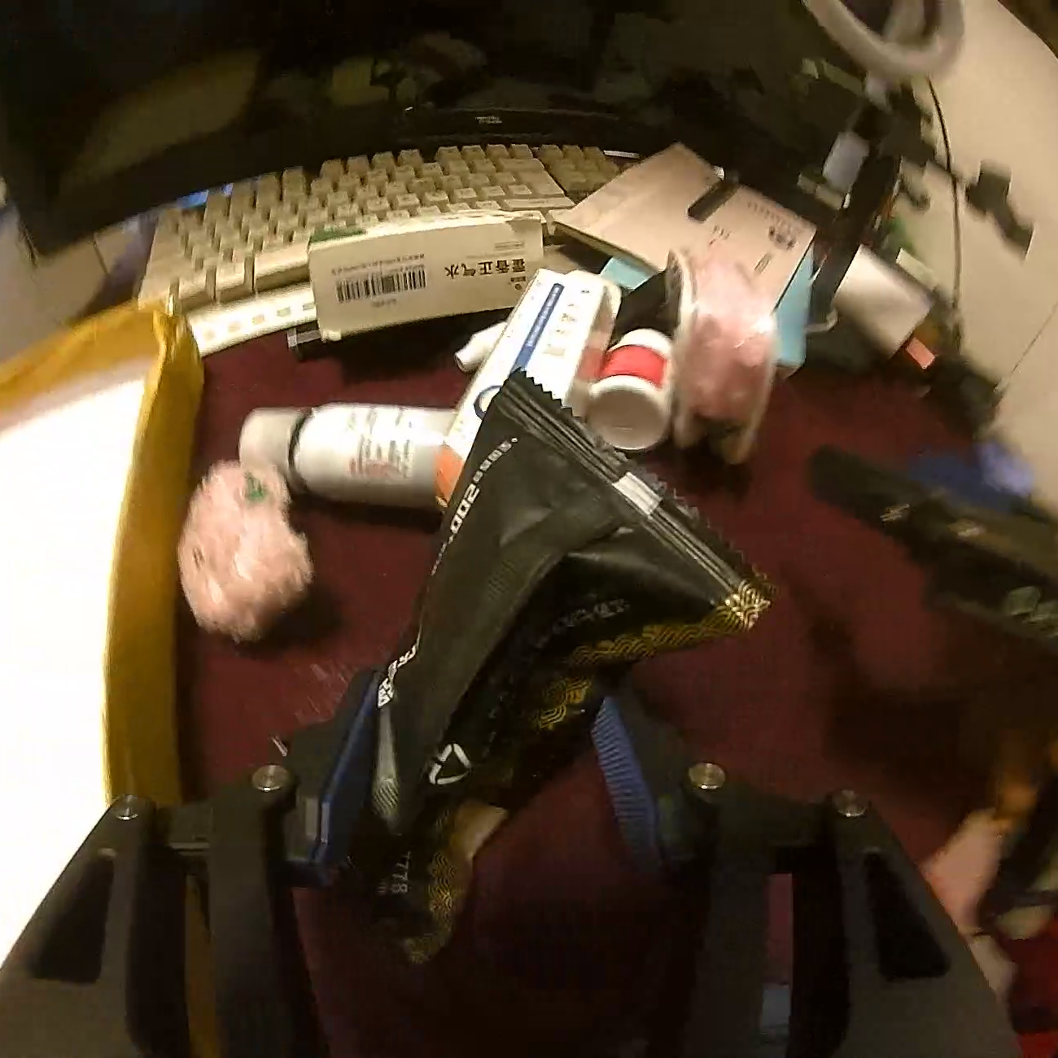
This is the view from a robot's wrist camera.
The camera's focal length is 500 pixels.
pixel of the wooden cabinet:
no wooden cabinet in view
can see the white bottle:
Y
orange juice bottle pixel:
not in view
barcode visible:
Y
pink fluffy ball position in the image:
(243, 554)
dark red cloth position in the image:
(775, 733)
